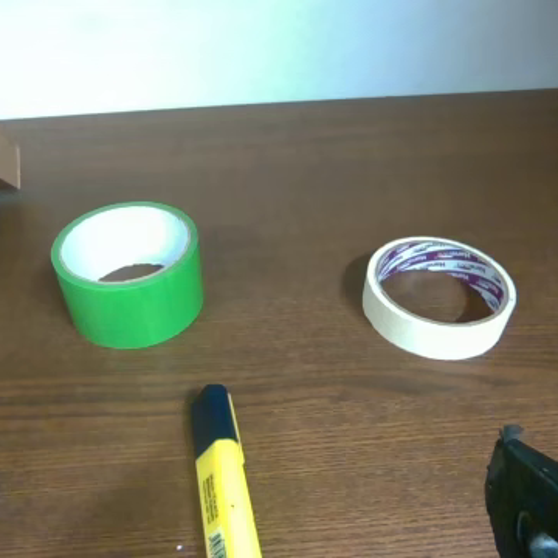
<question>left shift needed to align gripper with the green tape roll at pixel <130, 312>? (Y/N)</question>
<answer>Y</answer>
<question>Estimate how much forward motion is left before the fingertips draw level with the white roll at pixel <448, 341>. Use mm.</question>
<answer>Estimated 179 mm.</answer>
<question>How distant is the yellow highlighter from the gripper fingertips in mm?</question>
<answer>Roughly 139 mm.</answer>
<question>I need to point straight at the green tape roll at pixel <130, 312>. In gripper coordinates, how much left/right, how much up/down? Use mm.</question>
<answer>Move 65 mm to the left and 68 mm down.</answer>
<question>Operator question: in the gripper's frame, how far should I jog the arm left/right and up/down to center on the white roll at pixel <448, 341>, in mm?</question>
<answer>To line the gripper up with the white roll at pixel <448, 341> in its own frame, it should move 119 mm to the right and 84 mm down.</answer>
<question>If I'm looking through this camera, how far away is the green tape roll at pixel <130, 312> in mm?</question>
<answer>290 mm, roughly.</answer>
